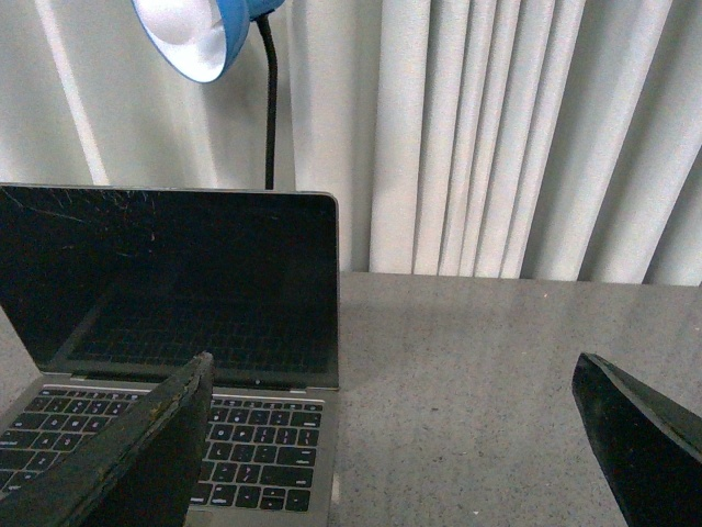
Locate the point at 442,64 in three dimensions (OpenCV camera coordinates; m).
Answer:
(0.098, -0.220, 0.468)

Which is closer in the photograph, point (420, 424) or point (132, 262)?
point (132, 262)

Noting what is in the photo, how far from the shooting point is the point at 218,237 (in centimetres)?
32.6

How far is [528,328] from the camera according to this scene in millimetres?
527

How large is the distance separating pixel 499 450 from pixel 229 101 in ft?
1.57

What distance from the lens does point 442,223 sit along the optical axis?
583 millimetres

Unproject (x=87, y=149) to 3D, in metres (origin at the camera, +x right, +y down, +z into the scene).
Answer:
(-0.337, -0.151, 0.552)

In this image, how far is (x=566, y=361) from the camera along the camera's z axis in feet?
1.57

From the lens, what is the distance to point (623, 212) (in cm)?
58.1

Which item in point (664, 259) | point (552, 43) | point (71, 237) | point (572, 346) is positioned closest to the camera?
point (71, 237)

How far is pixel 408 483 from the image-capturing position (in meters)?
0.35

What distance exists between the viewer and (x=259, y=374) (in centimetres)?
42.0

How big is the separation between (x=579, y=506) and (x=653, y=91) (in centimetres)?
46.3

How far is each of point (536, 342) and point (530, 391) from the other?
84 mm

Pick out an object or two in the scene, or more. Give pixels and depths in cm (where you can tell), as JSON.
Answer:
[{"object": "grey table", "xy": [493, 372], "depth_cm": 46.2}, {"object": "laptop", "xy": [177, 286]}]

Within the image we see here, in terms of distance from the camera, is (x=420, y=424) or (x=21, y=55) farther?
(x=21, y=55)

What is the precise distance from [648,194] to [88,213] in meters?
0.62

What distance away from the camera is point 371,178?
1.970 feet
